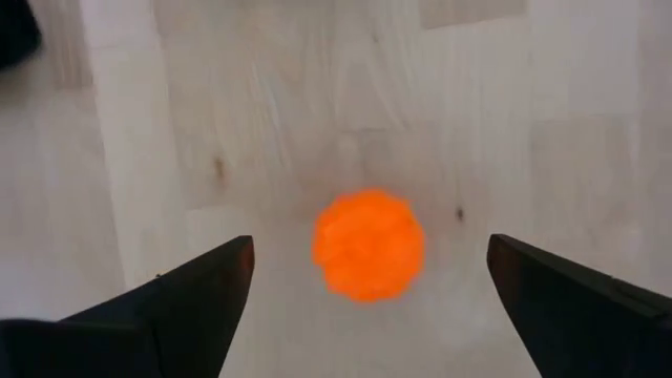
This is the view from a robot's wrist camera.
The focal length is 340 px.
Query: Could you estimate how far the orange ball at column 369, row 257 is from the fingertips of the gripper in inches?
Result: 2.6 inches
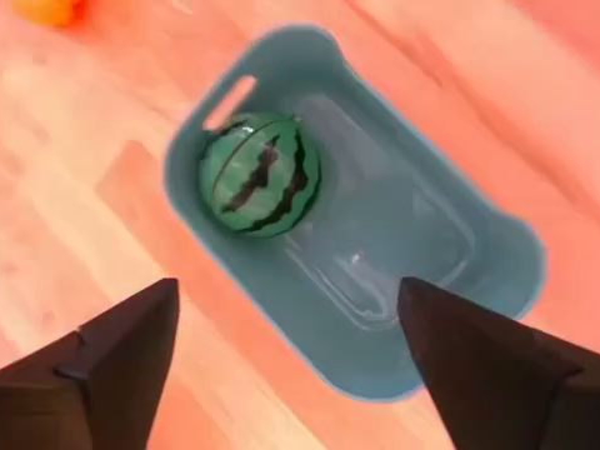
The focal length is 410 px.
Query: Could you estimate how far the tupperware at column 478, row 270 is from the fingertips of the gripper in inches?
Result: 5.1 inches
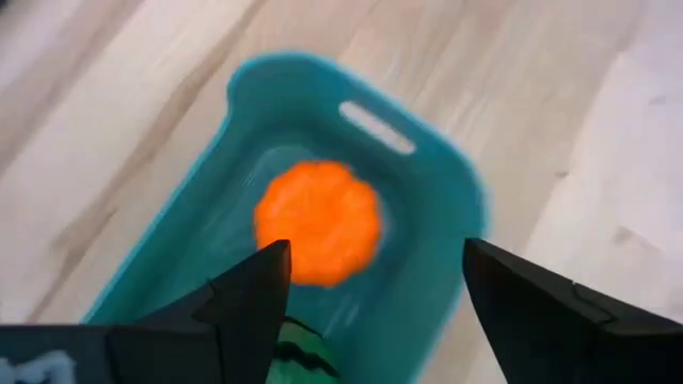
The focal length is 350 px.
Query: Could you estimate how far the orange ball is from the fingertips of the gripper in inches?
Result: 1.9 inches
